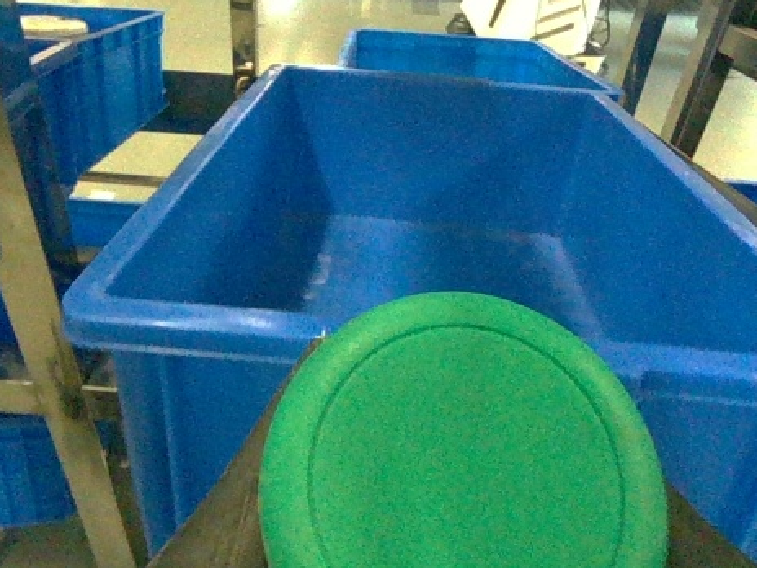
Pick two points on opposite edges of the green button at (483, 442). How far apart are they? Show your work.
True size ≈ 4.0 cm
Edge pixels: (265, 442), (653, 442)
Size in the image = 653 - 265 = 388 px
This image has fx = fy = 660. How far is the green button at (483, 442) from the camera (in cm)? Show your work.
Depth = focal length * true size / size in the image = 660 * 4.0 / 388 = 6.8 cm
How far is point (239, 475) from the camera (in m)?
0.072
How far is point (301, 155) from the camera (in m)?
0.717
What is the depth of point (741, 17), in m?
0.971
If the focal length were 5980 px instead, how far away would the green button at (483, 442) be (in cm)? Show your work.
Depth = focal length * true size / size in the image = 5980 * 4.0 / 388 = 61.6 cm
